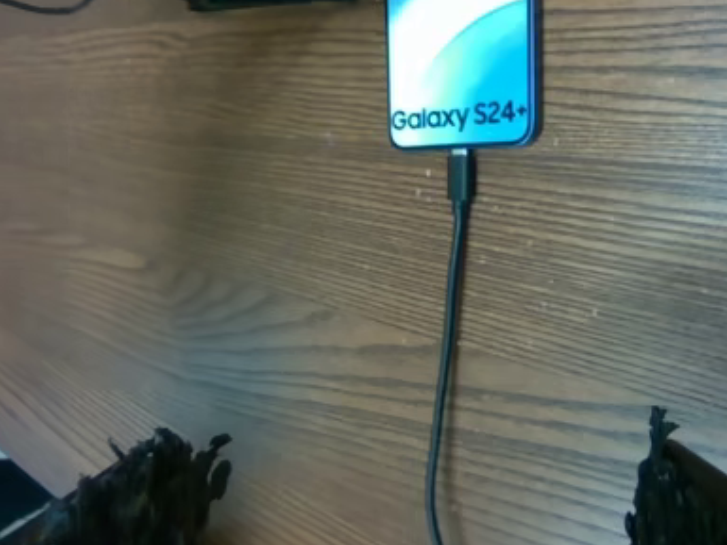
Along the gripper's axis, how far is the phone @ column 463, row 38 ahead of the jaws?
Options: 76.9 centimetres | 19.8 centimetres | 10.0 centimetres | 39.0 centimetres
19.8 centimetres

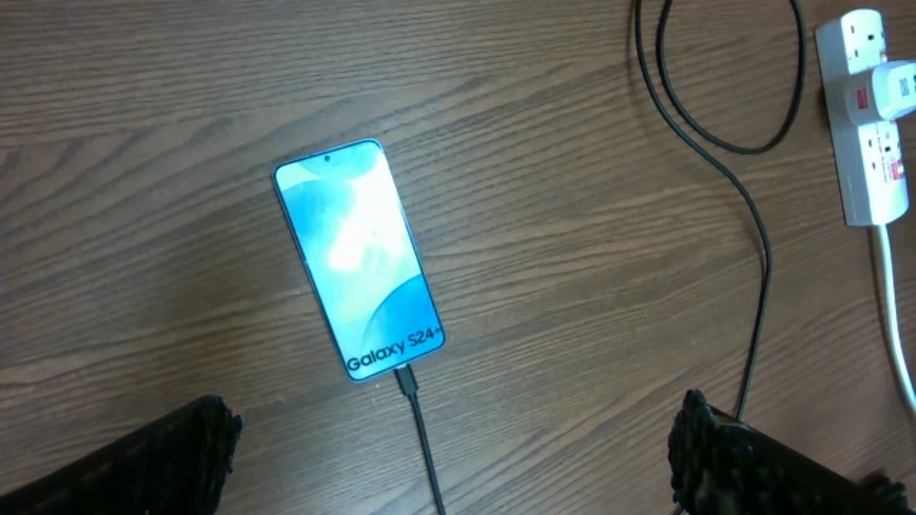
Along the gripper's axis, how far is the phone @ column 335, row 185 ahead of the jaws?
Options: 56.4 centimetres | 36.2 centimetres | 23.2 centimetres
23.2 centimetres

